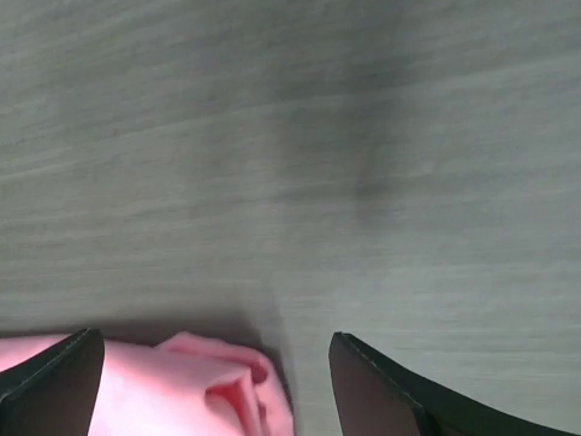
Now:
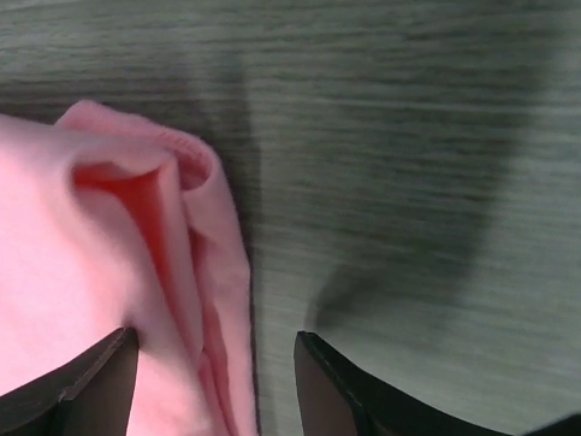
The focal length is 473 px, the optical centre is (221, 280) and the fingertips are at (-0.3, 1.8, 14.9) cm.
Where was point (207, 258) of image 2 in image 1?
[267, 416]
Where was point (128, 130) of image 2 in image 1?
[214, 351]
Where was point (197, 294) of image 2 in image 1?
out of view
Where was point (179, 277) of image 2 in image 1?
[253, 431]
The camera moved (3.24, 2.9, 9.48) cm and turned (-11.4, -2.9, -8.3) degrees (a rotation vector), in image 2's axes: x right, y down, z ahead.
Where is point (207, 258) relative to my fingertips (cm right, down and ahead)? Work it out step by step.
In image 1: (267, 416)
Lens distortion: small
Without the rotation = (267, 416) rotated by (11.4, 2.9, 8.3) degrees = (276, 326)
Parallax in x = 276 - 207 = 69 px
Pixels from centre = 276 - 221 = 55 px
Depth = (focal length · move right - pixels from centre · move ahead) / parallax = (473 · 3.24 - 55 · 9.48) / 69 = (1532.52 - 521.4) / 69 = 1011.12 / 69 = 14.7 cm
Right of the camera = (x - centre x) · depth / focal length = (207 - 221) · 14.7 / 473 = -0.4 cm
Down from the camera = (y - centre y) · depth / focal length = (258 - 280) · 14.7 / 473 = -0.7 cm
From the fingertips = (right, down, depth) - fingertips = (-0.4, -0.7, 14.7) - (-0.3, 1.8, 14.9) = (-0.1, -2.5, -0.2) cm
Would closing now pinch that exact spot? no
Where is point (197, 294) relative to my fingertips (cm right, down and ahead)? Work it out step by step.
In image 1: out of view, so can't triangulate
Depth ≈ 15.0 cm
Right of the camera = (x - centre x) · depth / focal length = (197 - 221) · 15.0 / 473 = -0.8 cm
Down from the camera = (y - centre y) · depth / focal length = (294 - 280) · 15.0 / 473 = 0.4 cm
From the fingertips = (right, down, depth) - fingertips = (-0.8, 0.4, 15.0) - (-0.3, 1.8, 14.9) = (-0.5, -1.4, 0.1) cm
Would closing now pinch that exact spot? maybe
